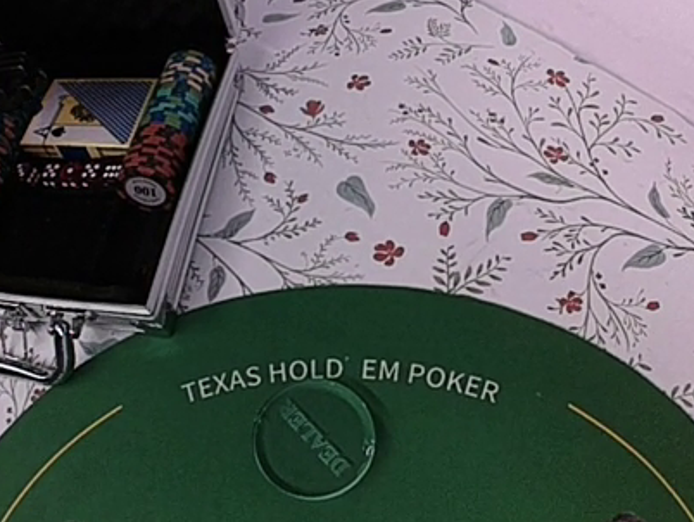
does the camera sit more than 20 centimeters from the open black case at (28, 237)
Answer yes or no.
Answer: Yes
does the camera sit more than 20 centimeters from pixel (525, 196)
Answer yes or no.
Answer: Yes
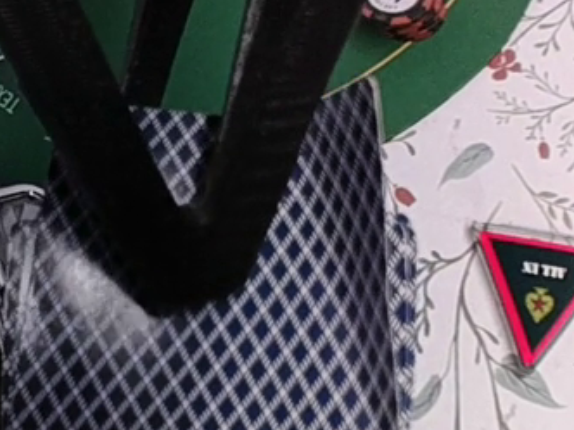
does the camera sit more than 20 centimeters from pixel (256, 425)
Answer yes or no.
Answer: No
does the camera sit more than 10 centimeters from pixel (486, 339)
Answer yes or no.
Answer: Yes
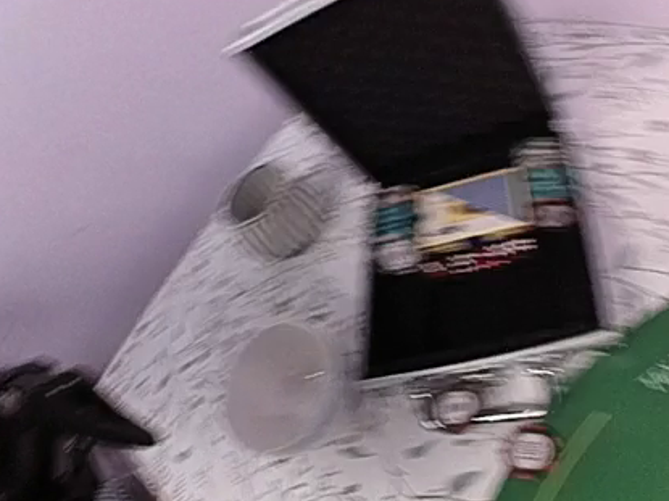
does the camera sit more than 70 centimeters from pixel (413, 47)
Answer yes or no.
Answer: No
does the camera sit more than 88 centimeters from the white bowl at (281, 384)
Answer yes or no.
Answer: No
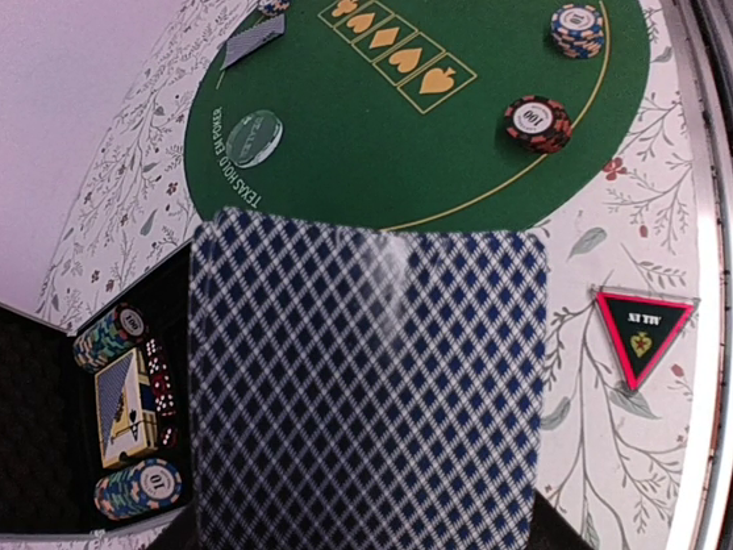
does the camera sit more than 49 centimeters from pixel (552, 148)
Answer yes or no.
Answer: No
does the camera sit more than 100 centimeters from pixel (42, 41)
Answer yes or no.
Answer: No
